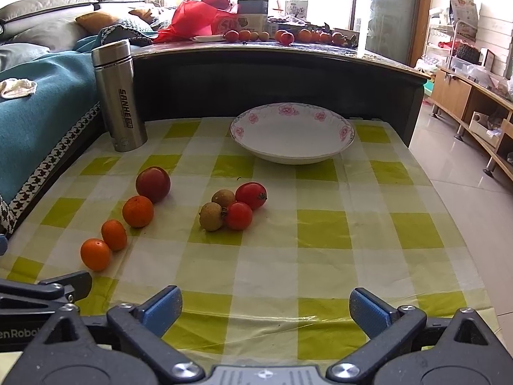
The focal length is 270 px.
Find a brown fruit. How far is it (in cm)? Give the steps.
Location: (210, 214)
Edge pixels: (209, 202), (211, 230)
Size in the image = √((211 - 209)² + (230 - 202)²) = 28 px
Real size ≈ 3.0 cm
Depth = focal length × real size / size in the image = 270 × 3.0 / 28 = 28.9 cm
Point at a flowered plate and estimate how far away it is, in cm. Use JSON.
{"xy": [283, 133], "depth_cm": 42.1}
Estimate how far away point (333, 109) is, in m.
0.467
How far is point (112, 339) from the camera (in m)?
0.074
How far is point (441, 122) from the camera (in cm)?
152.5
